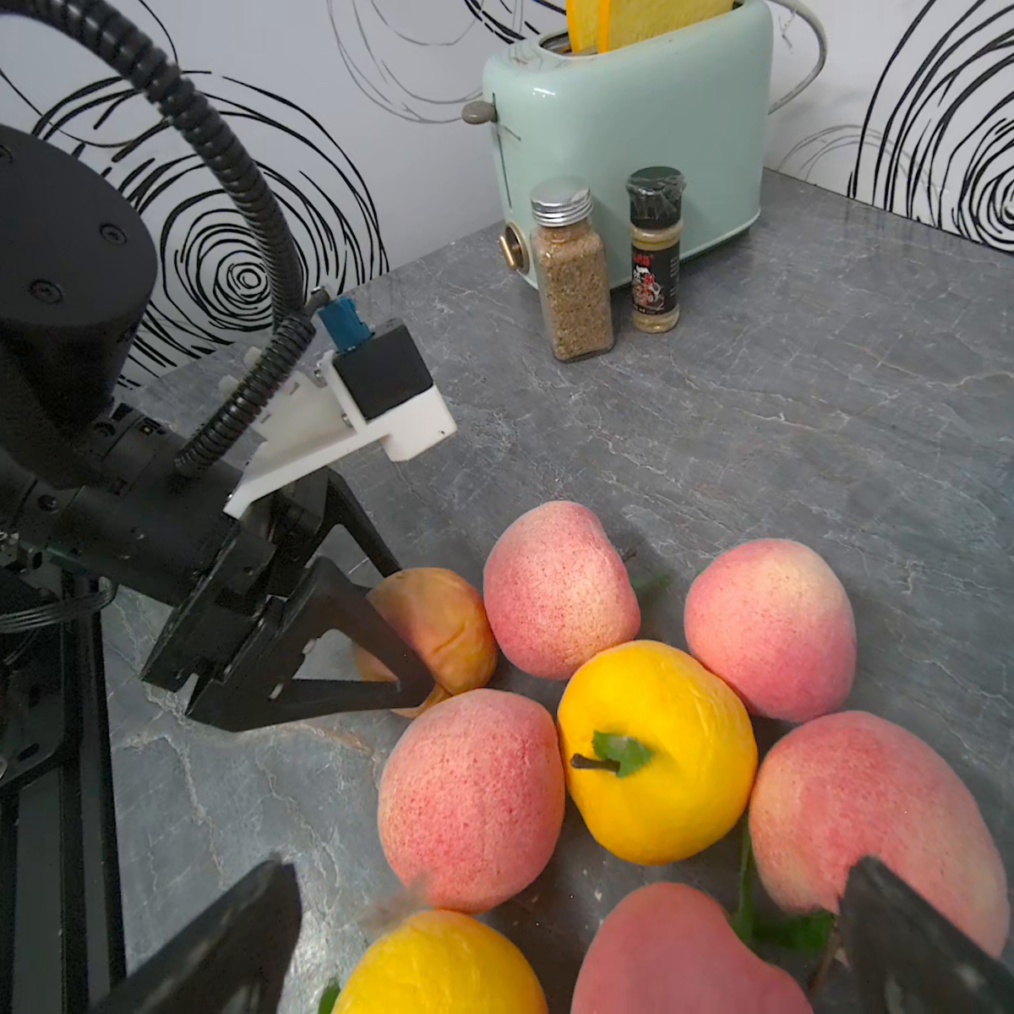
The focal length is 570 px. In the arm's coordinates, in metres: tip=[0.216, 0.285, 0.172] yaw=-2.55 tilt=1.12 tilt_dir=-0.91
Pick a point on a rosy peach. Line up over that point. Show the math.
Rosy peach: pixel (678, 957)
Going straight down, the gripper lands at: (626, 896)
Offset right in the image ≈ 0.016 m
Offset up in the image ≈ -0.016 m
Image right, in the arm's axes = (cos(yaw), sin(yaw)) = (cos(-2.55), sin(-2.55)) = (-0.830, -0.558)
Image up, in the arm's axes = (-sin(yaw), cos(yaw)) = (0.558, -0.830)
Move = offset right × image right + offset up × image up = 0.016 × (-0.830, -0.558) + (-0.016) × (0.558, -0.830) = (-0.022, 0.004) m
Target = tip + move = (0.216, 0.285) + (-0.022, 0.004) = (0.194, 0.289) m
Distance to move = √((-0.022)² + 0.004²) = 0.022 m
Lined up before the move (within 0.02 m)? 0.022 ≥ 0.02, so no
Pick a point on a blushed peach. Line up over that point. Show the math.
Blushed peach: pixel (871, 807)
Going straight down, the gripper lands at: (626, 896)
Offset right in the image ≈ 0.079 m
Offset up in the image ≈ 0.021 m
Image right, in the arm's axes = (cos(yaw), sin(yaw)) = (cos(-2.55), sin(-2.55)) = (-0.830, -0.558)
Image up, in the arm's axes = (-sin(yaw), cos(yaw)) = (0.558, -0.830)
Move = offset right × image right + offset up × image up = 0.079 × (-0.830, -0.558) + 0.021 × (0.558, -0.830) = (-0.054, -0.062) m
Target = tip + move = (0.216, 0.285) + (-0.054, -0.062) = (0.162, 0.223) m
Distance to move = √((-0.054)² + (-0.062)²) = 0.082 m
Lined up before the move (within 0.02 m)? 0.082 ≥ 0.02, so no
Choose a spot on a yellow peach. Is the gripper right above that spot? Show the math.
Yellow peach: pixel (444, 965)
Going straight down, the gripper lands at: (626, 896)
Offset right in the image ≈ -0.054 m
Offset up in the image ≈ -0.017 m
Image right, in the arm's axes = (cos(yaw), sin(yaw)) = (cos(-2.55), sin(-2.55)) = (-0.830, -0.558)
Image up, in the arm's axes = (-sin(yaw), cos(yaw)) = (0.558, -0.830)
Move = offset right × image right + offset up × image up = -0.054 × (-0.830, -0.558) + (-0.017) × (0.558, -0.830) = (0.035, 0.044) m
Target = tip + move = (0.216, 0.285) + (0.035, 0.044) = (0.251, 0.329) m
Distance to move = √(0.035² + 0.044²) = 0.056 m
Lined up (within 0.02 m)? 0.056 ≥ 0.02, so no
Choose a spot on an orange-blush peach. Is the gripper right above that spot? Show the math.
Orange-blush peach: pixel (444, 618)
Going straight down, the gripper lands at: (626, 896)
Offset right in the image ≈ -0.079 m
Offset up in the image ≈ 0.101 m
Image right, in the arm's axes = (cos(yaw), sin(yaw)) = (cos(-2.55), sin(-2.55)) = (-0.830, -0.558)
Image up, in the arm's axes = (-sin(yaw), cos(yaw)) = (0.558, -0.830)
Move = offset right × image right + offset up × image up = -0.079 × (-0.830, -0.558) + 0.101 × (0.558, -0.830) = (0.122, -0.040) m
Target = tip + move = (0.216, 0.285) + (0.122, -0.040) = (0.338, 0.245) m
Distance to move = √(0.122² + (-0.040)²) = 0.128 m
Lined up (within 0.02 m)? 0.128 ≥ 0.02, so no
